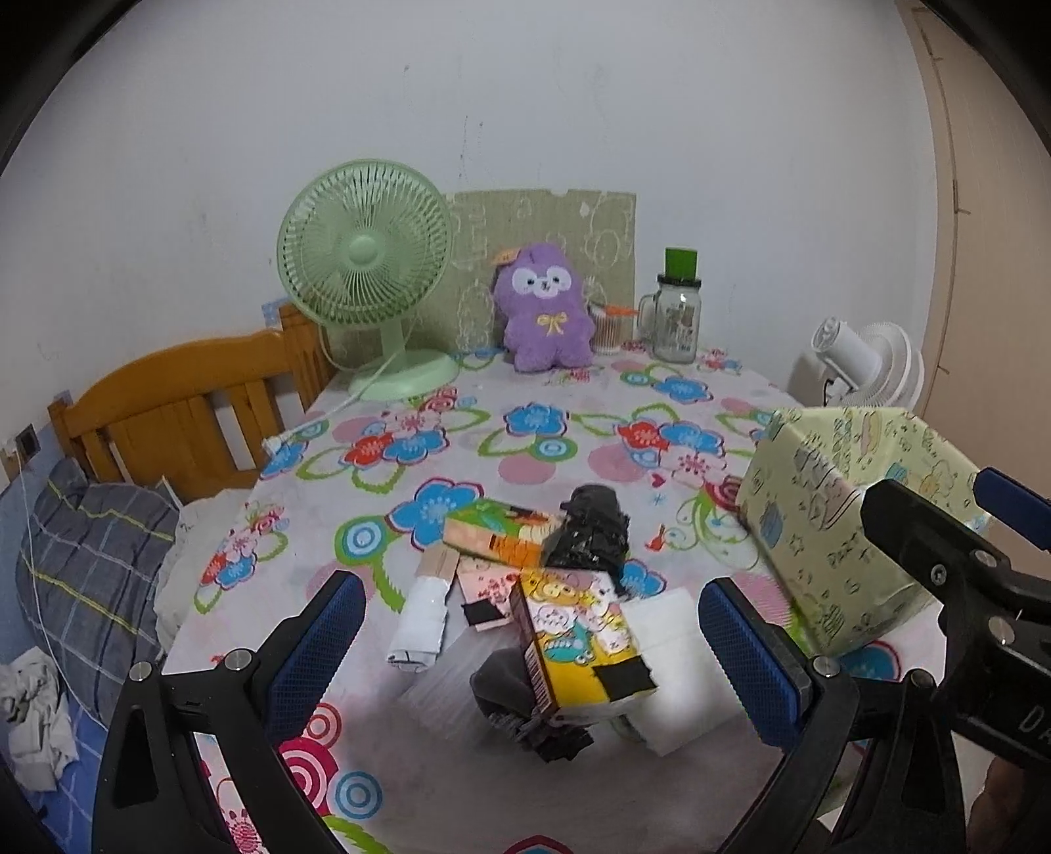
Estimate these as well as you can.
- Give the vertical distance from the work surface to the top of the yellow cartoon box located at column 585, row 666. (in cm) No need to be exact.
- 7 centimetres
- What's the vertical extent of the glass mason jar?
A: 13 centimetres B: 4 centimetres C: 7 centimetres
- A
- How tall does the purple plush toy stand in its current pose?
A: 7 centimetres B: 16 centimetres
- B
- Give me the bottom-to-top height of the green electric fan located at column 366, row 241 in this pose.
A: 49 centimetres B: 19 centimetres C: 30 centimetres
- C
